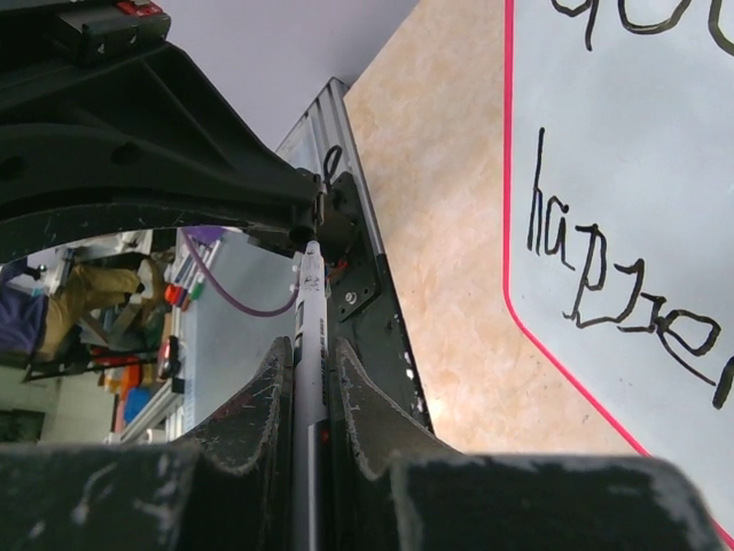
Q1. Tell me the distance between the camera and the spot at pixel (337, 400). (in cm)
A1. 10

Q2. Tell me the distance between the camera and the spot at pixel (109, 280). (in cm)
A2. 314

Q3. Tell me the distance between the camera and the spot at pixel (601, 23). (in cm)
A3. 20

Q4. Tell me the distance between the camera and the spot at pixel (420, 183). (in cm)
A4. 54

Q5. Tell me the distance between the camera and the spot at pixel (458, 114). (in cm)
A5. 52

Q6. Tell me the distance between the camera and the spot at pixel (458, 140). (in cm)
A6. 51

Q7. what depth is the spot at pixel (148, 373) at
(in cm)
A7. 351

